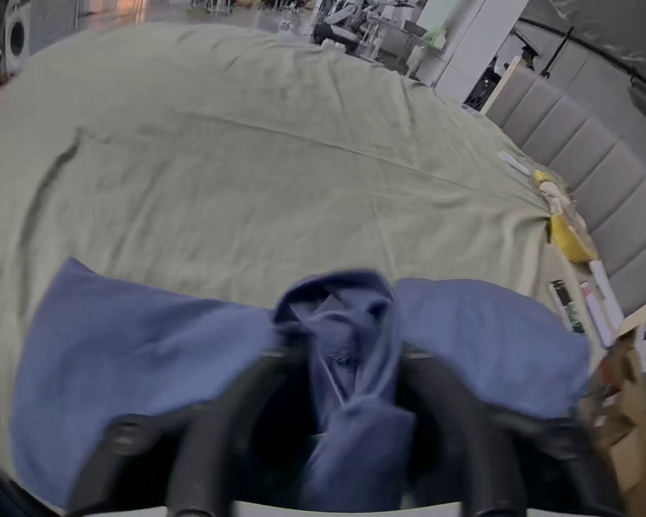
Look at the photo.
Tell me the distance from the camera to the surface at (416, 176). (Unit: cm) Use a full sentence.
The z-distance from the camera to the surface at (416, 176) is 31.3 centimetres.
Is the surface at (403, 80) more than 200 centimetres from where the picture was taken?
no
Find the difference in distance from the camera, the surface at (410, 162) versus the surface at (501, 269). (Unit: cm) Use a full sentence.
The difference in camera distance, the surface at (410, 162) minus the surface at (501, 269), is 6.7 centimetres.
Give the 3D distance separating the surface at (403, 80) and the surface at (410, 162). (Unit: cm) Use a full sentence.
Measured in 3D, the distance from the surface at (403, 80) to the surface at (410, 162) is 62.9 centimetres.
